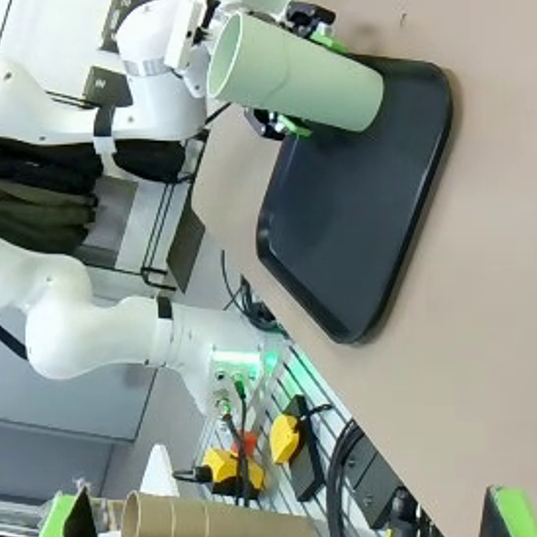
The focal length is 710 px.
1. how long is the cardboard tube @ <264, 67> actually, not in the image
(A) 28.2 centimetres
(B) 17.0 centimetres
B
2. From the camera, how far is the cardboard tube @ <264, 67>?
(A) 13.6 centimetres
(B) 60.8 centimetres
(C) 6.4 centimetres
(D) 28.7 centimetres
B
